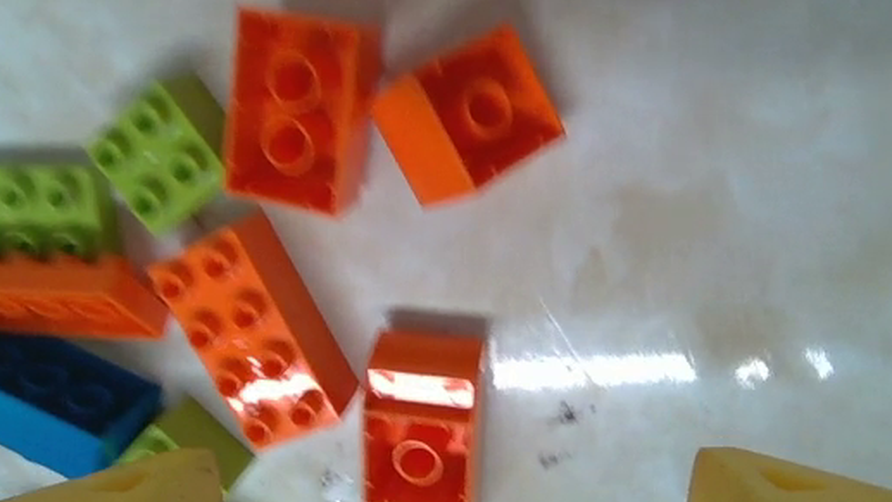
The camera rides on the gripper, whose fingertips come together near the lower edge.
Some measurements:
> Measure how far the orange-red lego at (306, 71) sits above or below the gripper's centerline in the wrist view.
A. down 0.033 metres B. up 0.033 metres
B.
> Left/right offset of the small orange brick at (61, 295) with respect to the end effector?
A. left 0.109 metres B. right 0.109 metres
A.
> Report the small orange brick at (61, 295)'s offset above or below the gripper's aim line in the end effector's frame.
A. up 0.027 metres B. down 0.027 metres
B.
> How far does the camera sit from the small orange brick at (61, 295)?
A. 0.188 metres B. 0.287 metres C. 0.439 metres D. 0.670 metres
A.
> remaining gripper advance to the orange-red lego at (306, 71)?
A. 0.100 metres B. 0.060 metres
A.
